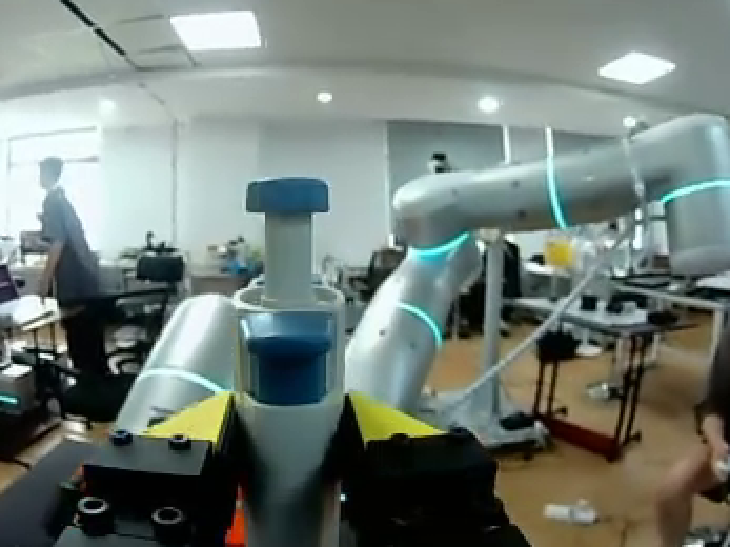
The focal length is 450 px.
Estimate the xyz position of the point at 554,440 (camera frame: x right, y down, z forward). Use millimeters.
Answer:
(1119, 971, 2302)

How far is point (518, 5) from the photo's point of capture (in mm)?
2526

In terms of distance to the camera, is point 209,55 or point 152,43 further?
point 209,55

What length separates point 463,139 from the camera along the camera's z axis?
564.1 centimetres

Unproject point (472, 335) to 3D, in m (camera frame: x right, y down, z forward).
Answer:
(1.186, 0.687, 4.796)

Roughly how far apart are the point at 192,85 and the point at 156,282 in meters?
2.228

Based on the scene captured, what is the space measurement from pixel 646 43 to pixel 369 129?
3.468m

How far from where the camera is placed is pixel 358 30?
9.869ft

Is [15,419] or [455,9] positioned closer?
[15,419]

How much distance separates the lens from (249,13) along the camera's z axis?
2.532 meters

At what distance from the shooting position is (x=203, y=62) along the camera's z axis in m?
3.359

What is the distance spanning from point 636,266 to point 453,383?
9.309ft

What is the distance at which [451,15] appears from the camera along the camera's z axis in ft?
9.086

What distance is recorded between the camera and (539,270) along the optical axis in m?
5.159

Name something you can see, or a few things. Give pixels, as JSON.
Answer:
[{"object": "pipette", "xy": [287, 501]}]

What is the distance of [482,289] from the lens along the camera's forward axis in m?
4.813

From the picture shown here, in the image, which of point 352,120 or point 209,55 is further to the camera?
point 352,120

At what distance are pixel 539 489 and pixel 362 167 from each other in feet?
14.169
